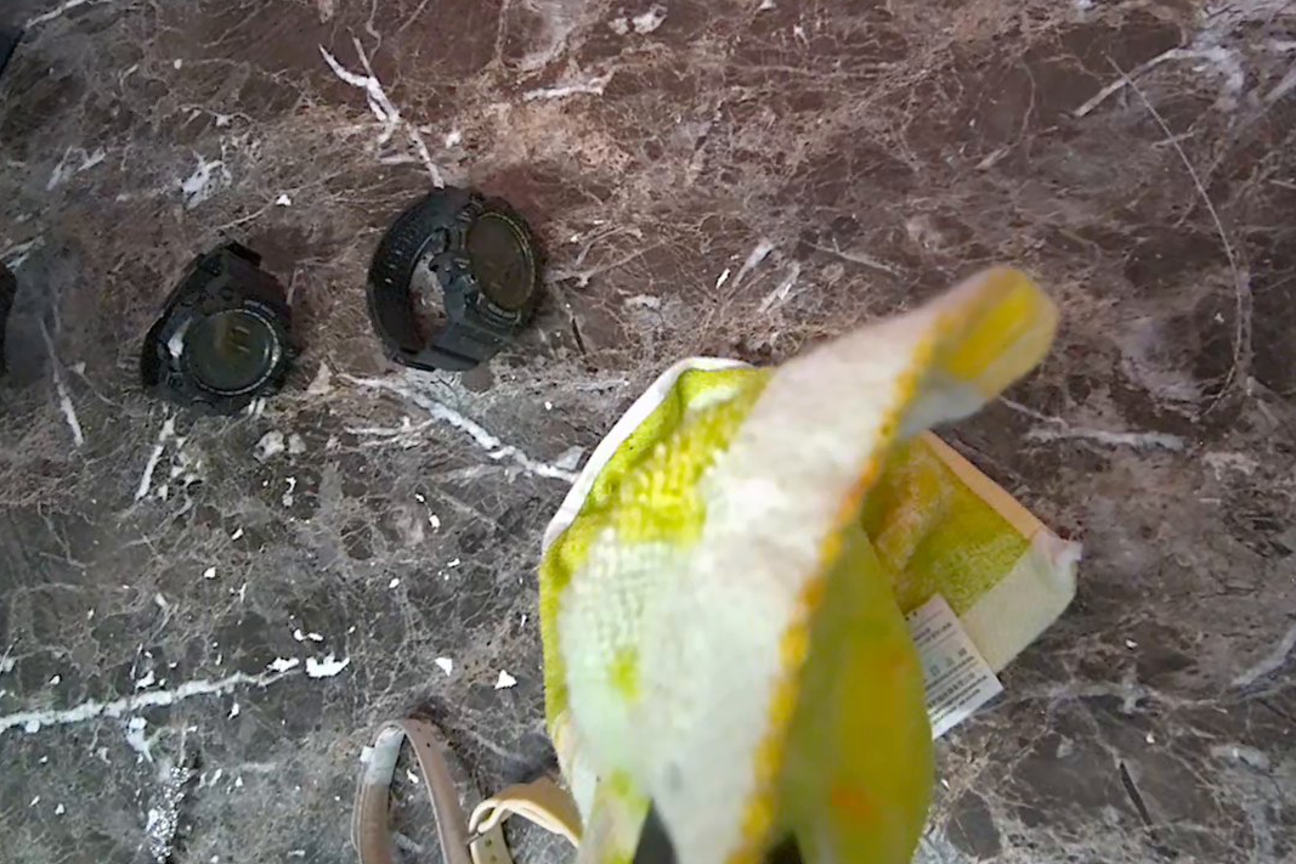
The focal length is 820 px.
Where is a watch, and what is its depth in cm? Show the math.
Pixel: (460, 235)
Endpoints: (385, 348), (519, 214)
Size in the image = sqrt((519 - 385)**2 + (348 - 214)**2) = 190 px
Real size ~ 7.7 cm
Distance from the camera = focal length * real size / size in the image = 820 * 7.7 / 190 = 33.2 cm
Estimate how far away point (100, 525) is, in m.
0.400
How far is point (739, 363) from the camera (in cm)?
32.1
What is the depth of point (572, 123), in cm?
38.1
